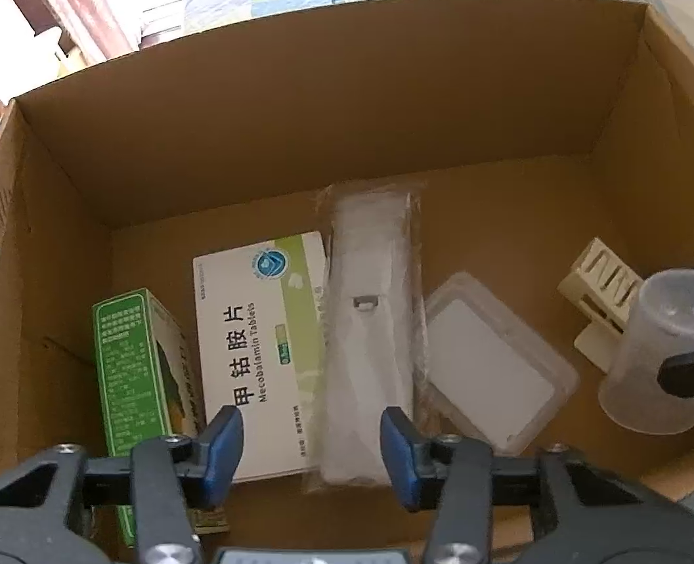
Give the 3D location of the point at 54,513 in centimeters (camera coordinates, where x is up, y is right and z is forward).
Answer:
(-3.7, -4.7, 6.2)

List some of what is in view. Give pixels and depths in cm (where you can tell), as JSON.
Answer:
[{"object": "cream slotted rack", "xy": [595, 280], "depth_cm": 21.6}, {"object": "open cardboard box", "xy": [324, 75], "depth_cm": 22.1}, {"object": "white tablet box", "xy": [257, 331], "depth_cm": 23.4}, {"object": "cup", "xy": [650, 376], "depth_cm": 15.0}, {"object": "clear flat case", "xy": [494, 365]}, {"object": "green carton", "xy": [129, 365], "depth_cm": 19.7}]

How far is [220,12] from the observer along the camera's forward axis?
0.392m

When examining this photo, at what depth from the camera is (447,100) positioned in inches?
9.65

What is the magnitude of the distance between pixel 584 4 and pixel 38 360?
0.305 m

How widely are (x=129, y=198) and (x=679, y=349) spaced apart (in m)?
0.281

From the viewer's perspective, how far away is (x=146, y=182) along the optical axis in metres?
0.257

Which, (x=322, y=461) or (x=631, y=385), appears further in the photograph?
(x=322, y=461)

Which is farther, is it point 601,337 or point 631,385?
point 601,337

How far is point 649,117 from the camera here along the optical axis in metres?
0.224

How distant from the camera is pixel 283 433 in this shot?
0.698 feet

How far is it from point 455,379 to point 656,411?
10.4 cm

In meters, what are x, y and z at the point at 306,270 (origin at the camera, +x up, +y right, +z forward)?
(0.006, -0.021, 0.247)

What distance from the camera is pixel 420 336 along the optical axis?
0.217 metres

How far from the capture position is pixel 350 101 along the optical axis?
0.238 meters

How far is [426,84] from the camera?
23.4cm

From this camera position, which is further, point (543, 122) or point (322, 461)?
point (543, 122)

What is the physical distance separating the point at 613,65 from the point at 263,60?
0.190 meters
